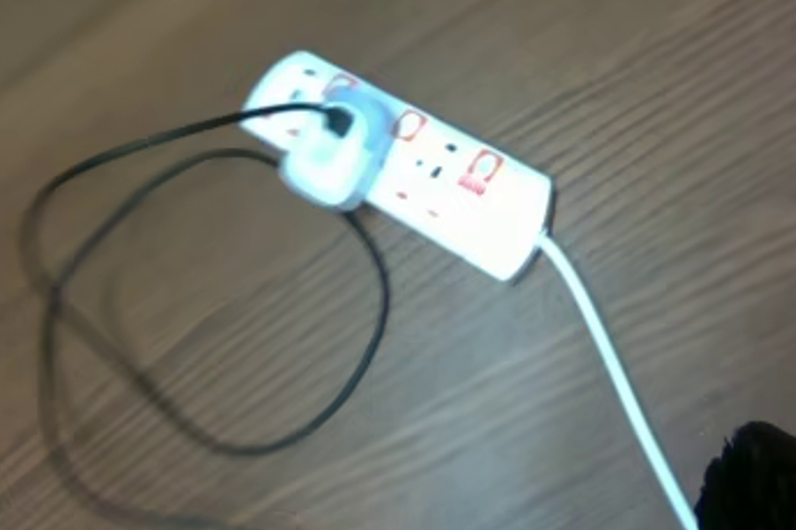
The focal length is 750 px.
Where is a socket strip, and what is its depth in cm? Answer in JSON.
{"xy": [454, 186], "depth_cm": 44.6}
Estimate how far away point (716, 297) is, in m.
0.414
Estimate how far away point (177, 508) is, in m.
0.477
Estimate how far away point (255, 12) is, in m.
0.547
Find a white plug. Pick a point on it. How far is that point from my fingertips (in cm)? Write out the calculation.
Where the fingertips would meet: pixel (361, 458), depth ≈ 9.5 cm
White plug: pixel (332, 165), depth ≈ 43.9 cm
Ahead = object depth - fingertip depth = 43.9 - 9.5 = 34.4 cm
Right of the fingertips ≈ -1.8 cm
Down from the fingertips ≈ -4.5 cm
Total distance = √(ahead² + right² + down²) = √(34.4² + (-1.8)² + (-4.5)²) = 34.7 cm
